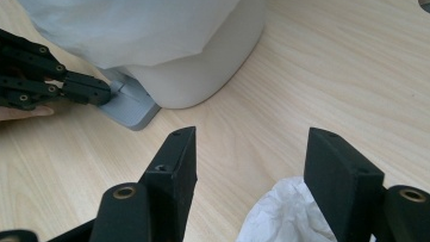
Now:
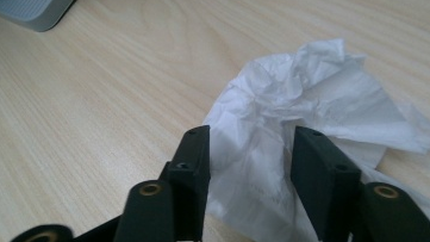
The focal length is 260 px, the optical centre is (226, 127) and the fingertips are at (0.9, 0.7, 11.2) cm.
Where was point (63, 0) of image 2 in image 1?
[152, 112]
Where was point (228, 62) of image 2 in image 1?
[263, 173]
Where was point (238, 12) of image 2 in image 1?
[270, 135]
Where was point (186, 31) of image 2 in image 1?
[234, 144]
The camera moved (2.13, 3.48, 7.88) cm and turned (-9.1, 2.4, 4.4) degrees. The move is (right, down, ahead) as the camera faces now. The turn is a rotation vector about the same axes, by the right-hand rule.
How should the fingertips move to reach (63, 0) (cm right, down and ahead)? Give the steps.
In image 1: (152, 112)
Lens distortion: small
Without the rotation = (152, 112) rotated by (9.1, -2.4, -4.4) degrees = (136, 76)
Parallax in y = 76 - 0 = 76 px
Pixels from centre = 76 - 127 = -51 px
Depth = (focal length * move down - pixels from centre * move ahead) / parallax = (260 * 3.48 - (-51) * 7.88) / 76 = (904.8 - (-401.88)) / 76 = 1306.68 / 76 = 17.2 cm
Right of the camera: about -10.9 cm
Down from the camera: about -8.5 cm
Offset = (right, down, depth) - fingertips = (-10.9, -8.5, 17.2) - (0.9, 0.7, 11.2) = (-11.8, -9.2, 6.0) cm
Between the fingers? no
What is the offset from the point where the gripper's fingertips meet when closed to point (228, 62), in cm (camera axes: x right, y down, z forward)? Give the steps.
In image 1: (263, 173)
Lens distortion: small
Without the rotation = (263, 173) rotated by (9.1, -2.4, -4.4) degrees = (253, 129)
Parallax in y = 129 - 62 = 67 px
Pixels from centre = 129 - 127 = 2 px
Depth = (focal length * move down - pixels from centre * move ahead) / parallax = (260 * 3.48 - 2 * 7.88) / 67 = (904.8 - 15.76) / 67 = 889.04 / 67 = 13.3 cm
Right of the camera = (x - centre x) * depth / focal length = (228 - 226) * 13.3 / 260 = 0.1 cm
Down from the camera = (y - centre y) * depth / focal length = (62 - 127) * 13.3 / 260 = -3.3 cm
Offset = (right, down, depth) - fingertips = (0.1, -3.3, 13.3) - (0.9, 0.7, 11.2) = (-0.8, -4.0, 2.1) cm
Between the fingers? no
